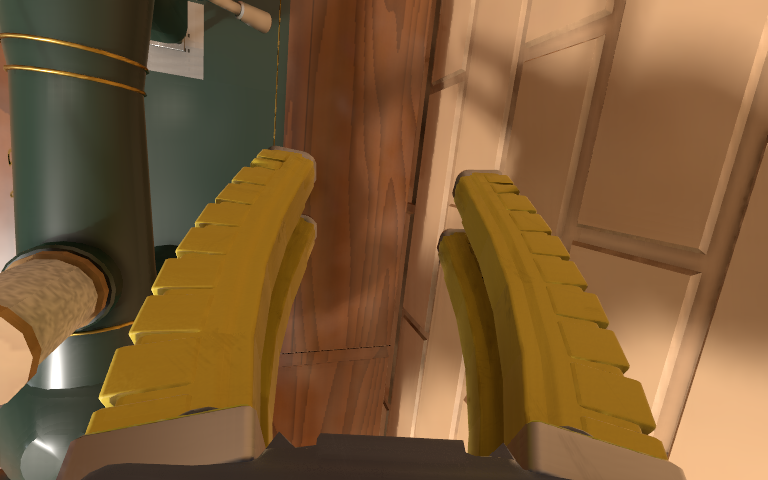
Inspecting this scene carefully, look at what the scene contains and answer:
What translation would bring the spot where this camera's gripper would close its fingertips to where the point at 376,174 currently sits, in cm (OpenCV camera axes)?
(-0.7, -5.4, 20.0)

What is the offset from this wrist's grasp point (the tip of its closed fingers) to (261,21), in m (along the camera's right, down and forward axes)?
(-0.073, -0.119, 0.060)

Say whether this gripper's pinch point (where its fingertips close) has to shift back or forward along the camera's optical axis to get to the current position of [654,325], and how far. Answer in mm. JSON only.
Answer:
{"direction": "forward", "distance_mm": 38}

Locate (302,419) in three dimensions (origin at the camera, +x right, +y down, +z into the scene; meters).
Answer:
(-0.090, 0.199, 0.380)

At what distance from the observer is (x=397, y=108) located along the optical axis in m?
0.34

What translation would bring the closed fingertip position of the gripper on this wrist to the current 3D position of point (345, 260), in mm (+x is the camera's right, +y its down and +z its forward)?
(-39, 33, 210)

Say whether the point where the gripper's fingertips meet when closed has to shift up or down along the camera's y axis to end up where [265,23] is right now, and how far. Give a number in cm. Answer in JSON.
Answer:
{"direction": "up", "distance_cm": 12.0}

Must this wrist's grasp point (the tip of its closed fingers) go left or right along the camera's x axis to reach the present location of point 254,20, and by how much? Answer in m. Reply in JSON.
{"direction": "left", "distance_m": 0.076}

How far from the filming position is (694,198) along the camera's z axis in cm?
17.0

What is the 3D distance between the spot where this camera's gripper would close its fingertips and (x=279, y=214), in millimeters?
55

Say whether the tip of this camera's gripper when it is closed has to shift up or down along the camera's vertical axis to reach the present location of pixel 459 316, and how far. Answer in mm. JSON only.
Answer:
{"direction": "down", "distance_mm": 41}

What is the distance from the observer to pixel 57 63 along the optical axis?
12.3 cm

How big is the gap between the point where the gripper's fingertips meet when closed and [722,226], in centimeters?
16.1

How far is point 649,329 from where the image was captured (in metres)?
0.19

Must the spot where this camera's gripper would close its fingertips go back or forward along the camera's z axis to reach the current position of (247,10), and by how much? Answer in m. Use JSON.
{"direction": "forward", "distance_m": 0.052}

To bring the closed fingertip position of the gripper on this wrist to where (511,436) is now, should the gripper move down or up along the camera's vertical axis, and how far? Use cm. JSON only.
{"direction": "down", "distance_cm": 5.0}

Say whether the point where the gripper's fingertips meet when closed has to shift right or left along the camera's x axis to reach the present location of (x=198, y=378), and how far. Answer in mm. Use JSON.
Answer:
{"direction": "left", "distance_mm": 32}

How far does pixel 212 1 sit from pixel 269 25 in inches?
1.34
